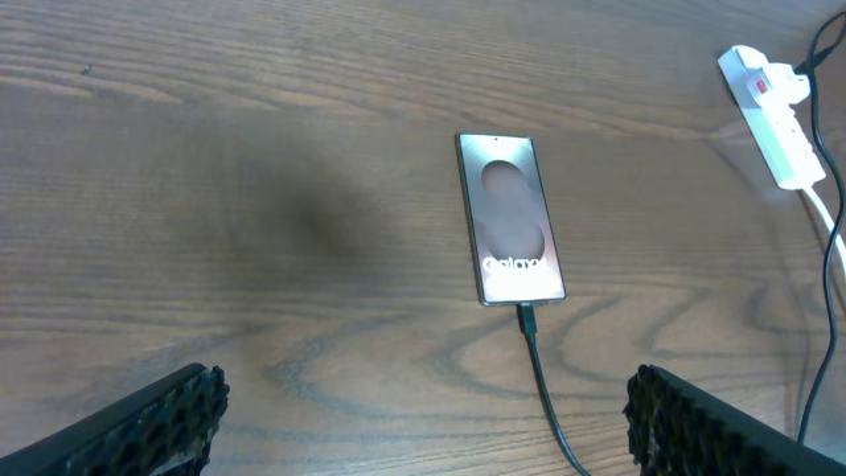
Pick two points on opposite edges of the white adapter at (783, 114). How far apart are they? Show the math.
Physical span ≈ 19.5 cm
Opposite edges: (751, 48), (816, 181)
Span in the image = sqrt((816 - 751)^2 + (181 - 48)^2) = 148 px
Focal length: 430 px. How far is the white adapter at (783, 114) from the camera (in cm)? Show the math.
Depth = focal length * physical span / span in the image = 430 * 19.5 / 148 = 56.7 cm
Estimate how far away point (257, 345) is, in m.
0.287
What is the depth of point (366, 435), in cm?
28.6
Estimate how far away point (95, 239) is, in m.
0.282
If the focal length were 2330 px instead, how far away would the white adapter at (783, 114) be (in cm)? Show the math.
Depth = focal length * physical span / span in the image = 2330 * 19.5 / 148 = 307.0 cm
